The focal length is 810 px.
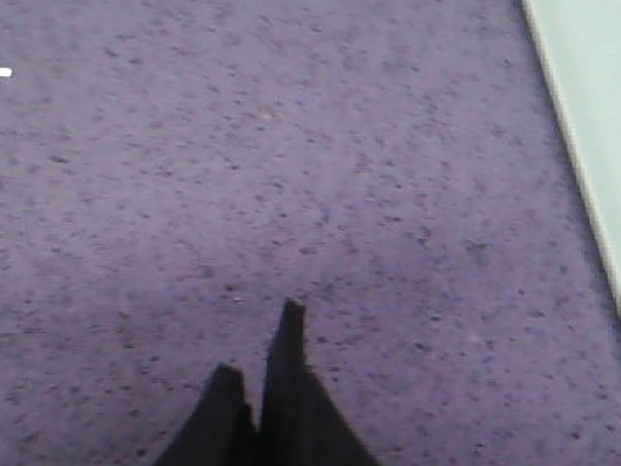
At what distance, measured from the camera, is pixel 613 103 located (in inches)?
12.98

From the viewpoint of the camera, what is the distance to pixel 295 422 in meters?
0.10

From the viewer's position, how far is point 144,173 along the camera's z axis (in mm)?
306

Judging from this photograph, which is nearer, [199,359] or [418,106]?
[199,359]

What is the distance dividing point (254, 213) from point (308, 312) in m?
0.04

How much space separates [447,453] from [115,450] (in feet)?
0.37

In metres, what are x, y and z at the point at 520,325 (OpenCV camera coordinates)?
(0.076, 0.034, 0.299)

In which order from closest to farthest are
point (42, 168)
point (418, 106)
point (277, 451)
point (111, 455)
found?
point (277, 451) → point (111, 455) → point (42, 168) → point (418, 106)

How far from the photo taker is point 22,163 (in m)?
0.30

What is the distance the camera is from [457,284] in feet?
0.99

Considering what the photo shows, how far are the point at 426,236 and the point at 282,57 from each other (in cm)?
9.3

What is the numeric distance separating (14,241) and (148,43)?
0.10 meters

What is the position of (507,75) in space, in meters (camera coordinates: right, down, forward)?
(0.079, -0.063, 0.334)

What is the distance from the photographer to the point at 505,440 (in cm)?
28.4

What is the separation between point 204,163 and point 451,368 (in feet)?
0.39

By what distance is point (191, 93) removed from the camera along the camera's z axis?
319mm

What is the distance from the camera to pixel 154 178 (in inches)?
12.04

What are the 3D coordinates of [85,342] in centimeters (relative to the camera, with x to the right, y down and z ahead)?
(-8.0, 3.9, 28.4)

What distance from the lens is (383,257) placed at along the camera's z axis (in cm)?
30.3

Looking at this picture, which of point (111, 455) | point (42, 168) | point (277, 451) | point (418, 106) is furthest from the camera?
point (418, 106)

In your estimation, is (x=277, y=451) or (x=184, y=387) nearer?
(x=277, y=451)

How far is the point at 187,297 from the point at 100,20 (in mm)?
122

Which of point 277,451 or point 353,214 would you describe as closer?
point 277,451
